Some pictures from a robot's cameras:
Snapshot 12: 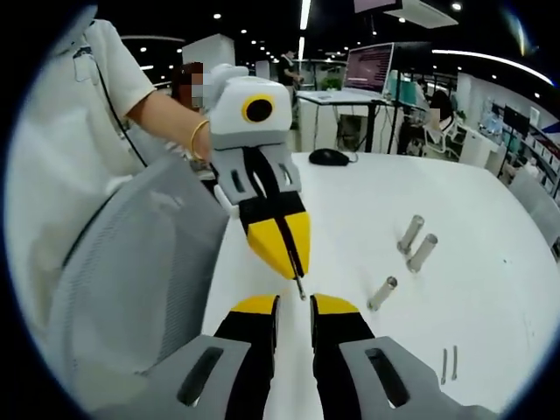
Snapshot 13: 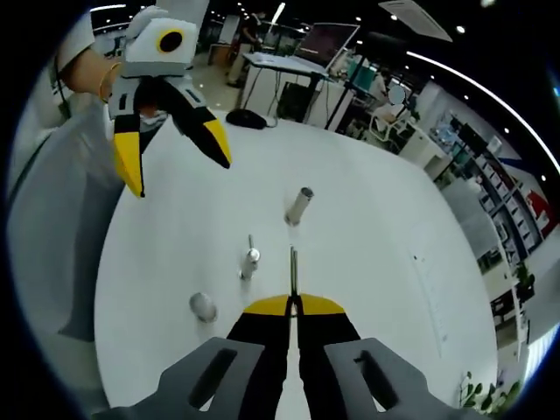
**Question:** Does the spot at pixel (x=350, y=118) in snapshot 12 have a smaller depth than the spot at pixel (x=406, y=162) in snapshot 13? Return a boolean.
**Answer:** false

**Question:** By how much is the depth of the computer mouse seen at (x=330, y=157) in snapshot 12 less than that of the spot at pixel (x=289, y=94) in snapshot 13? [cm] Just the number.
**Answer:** 163.5

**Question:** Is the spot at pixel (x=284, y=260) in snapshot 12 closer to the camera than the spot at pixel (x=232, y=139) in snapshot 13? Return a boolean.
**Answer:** true

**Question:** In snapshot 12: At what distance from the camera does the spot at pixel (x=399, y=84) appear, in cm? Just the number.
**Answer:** 121.2

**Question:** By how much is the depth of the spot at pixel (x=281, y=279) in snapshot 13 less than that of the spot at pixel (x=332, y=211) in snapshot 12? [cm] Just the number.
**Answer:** 10.5

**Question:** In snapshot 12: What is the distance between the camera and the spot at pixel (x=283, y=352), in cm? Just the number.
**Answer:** 16.2

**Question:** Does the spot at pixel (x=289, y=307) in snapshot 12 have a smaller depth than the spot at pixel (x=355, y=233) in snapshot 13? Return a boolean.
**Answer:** true

